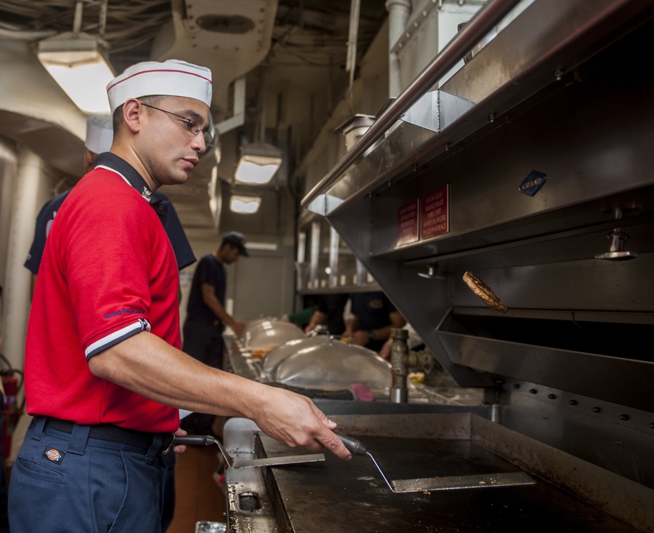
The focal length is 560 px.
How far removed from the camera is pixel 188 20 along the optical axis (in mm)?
3197

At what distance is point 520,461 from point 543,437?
16 cm

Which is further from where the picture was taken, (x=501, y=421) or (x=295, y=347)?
(x=295, y=347)

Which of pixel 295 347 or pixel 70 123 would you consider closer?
pixel 295 347

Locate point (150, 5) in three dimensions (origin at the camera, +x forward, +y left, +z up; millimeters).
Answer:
(3543, 1122, 1655)

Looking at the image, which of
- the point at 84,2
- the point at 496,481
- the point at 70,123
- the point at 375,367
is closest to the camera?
the point at 496,481

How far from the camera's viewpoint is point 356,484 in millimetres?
1416

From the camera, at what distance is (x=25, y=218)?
4527mm

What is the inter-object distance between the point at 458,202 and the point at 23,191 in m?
4.20

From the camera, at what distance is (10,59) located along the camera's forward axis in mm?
3727

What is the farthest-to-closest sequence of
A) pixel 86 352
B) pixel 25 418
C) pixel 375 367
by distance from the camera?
1. pixel 25 418
2. pixel 375 367
3. pixel 86 352

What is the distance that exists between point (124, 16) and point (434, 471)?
11.2ft

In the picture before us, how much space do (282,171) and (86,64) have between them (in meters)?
5.13

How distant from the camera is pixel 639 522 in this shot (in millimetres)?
1143

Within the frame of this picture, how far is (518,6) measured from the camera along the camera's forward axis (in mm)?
1615

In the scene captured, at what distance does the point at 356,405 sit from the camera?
1997 mm

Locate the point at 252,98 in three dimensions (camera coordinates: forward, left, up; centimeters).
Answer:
(662, 89, 199)

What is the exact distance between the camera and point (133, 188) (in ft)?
4.09

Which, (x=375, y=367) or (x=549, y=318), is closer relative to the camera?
(x=549, y=318)

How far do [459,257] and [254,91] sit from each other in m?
5.24

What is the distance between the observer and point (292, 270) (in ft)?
32.8

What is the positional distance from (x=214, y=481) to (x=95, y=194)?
10.8 ft

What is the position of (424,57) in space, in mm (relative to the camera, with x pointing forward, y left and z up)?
(2191, -381, 819)
